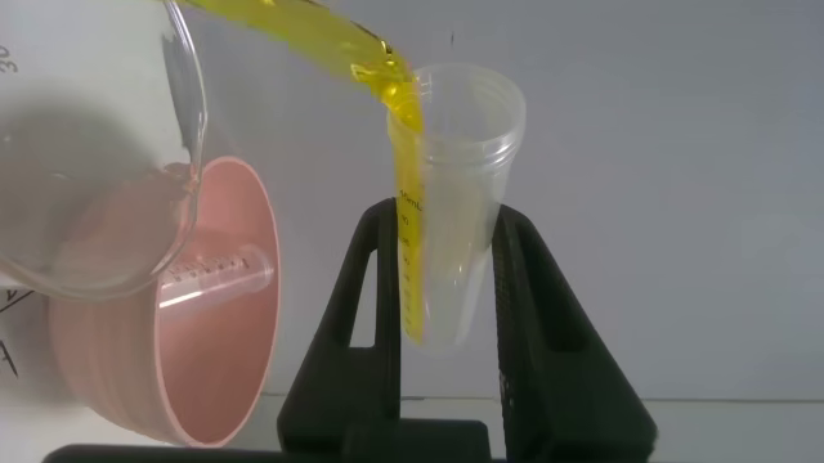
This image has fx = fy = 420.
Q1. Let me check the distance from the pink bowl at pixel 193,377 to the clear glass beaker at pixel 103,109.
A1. 15.7cm

